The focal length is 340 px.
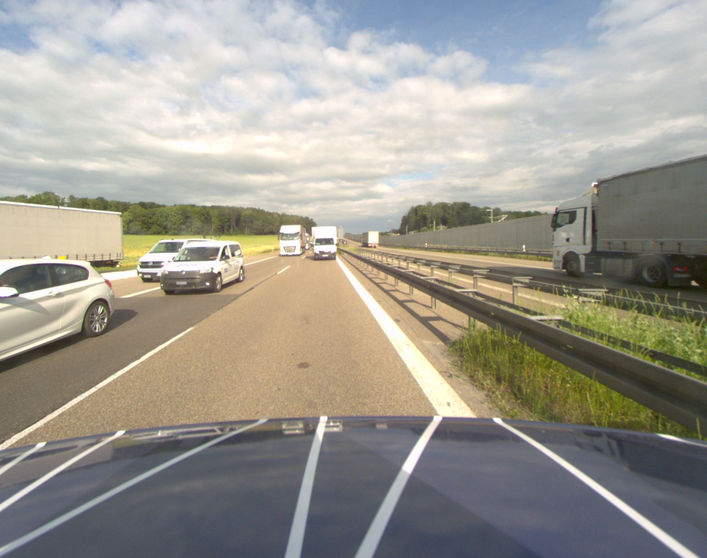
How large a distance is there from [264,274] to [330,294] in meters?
8.48

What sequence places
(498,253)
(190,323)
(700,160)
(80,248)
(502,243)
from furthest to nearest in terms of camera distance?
(502,243)
(498,253)
(80,248)
(700,160)
(190,323)

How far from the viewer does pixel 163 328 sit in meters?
6.77

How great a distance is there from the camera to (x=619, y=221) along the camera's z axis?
13.2 meters

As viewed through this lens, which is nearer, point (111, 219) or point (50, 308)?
point (50, 308)

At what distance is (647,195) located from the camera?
12605 mm

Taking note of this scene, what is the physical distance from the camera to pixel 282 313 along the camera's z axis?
8.19 meters

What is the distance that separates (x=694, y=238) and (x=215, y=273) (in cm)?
1444

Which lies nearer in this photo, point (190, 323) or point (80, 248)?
point (190, 323)

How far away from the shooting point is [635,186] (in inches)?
509

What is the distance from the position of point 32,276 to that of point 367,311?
6286 mm

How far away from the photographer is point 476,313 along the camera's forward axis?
14.9 ft

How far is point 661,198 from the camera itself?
11586 millimetres

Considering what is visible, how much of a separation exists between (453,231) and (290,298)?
57885 mm

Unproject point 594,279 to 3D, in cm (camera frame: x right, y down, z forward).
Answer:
(1047, -7, 1596)

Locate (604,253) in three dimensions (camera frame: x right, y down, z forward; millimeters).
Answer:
(9595, -1044, 13987)

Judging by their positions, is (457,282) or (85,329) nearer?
(85,329)

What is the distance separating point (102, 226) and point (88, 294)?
60.7 feet

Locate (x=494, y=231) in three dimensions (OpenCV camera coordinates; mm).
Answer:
(20017, -6984, 50408)

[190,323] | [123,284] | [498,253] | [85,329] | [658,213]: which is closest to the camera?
[85,329]

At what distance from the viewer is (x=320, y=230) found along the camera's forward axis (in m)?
31.0

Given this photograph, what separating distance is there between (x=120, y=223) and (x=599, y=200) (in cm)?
2628

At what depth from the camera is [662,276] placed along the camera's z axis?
11749 mm
